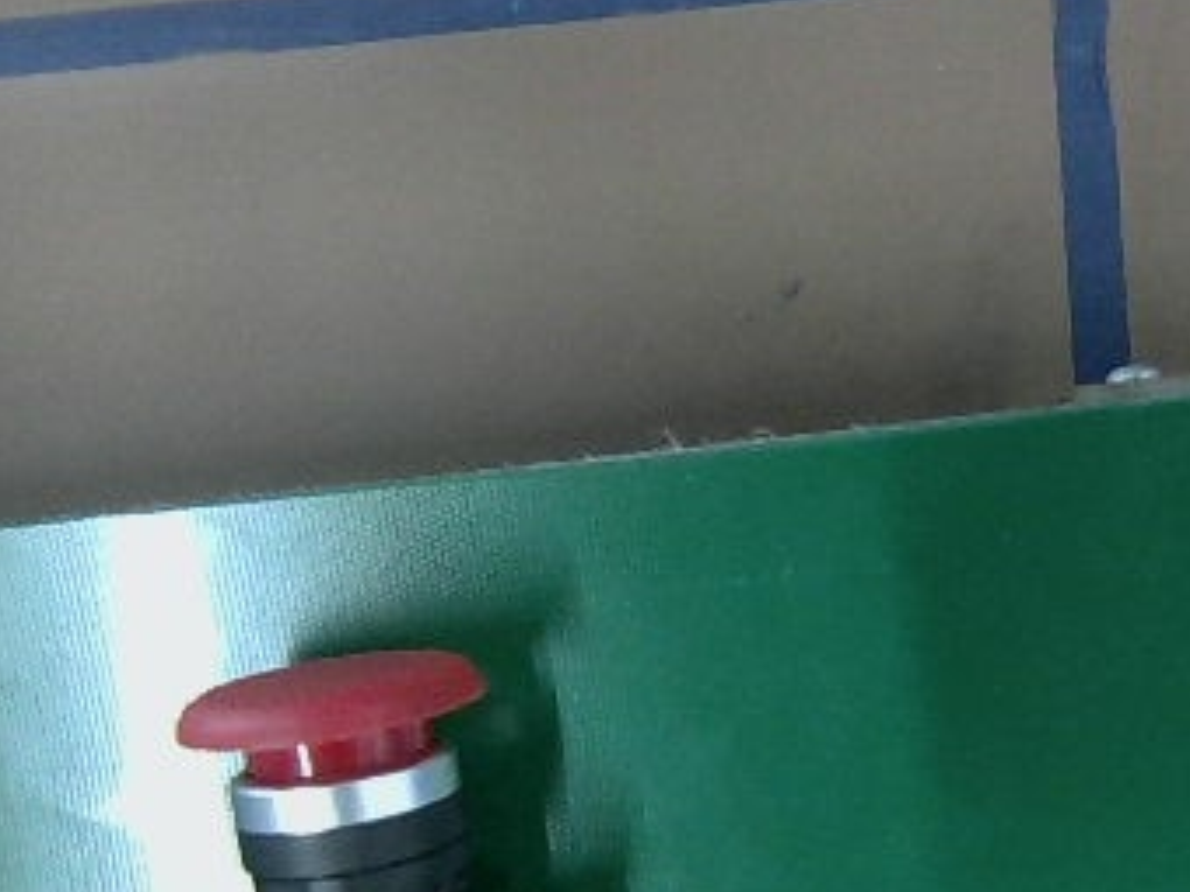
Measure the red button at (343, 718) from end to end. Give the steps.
True size ≈ 3.9 cm
Edge pixels: (180, 739), (475, 702)
Size in the image = sqrt((475 - 180)^2 + (739 - 702)^2) = 297 px
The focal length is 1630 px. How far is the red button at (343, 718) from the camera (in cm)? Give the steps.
Distance = focal length * true size / size in the image = 1630 * 3.9 / 297 = 21.4 cm
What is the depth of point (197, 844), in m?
0.237
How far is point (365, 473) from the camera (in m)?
0.300
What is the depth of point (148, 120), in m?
0.296
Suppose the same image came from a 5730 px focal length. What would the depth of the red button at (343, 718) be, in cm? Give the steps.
Distance = focal length * true size / size in the image = 5730 * 3.9 / 297 = 75.2 cm
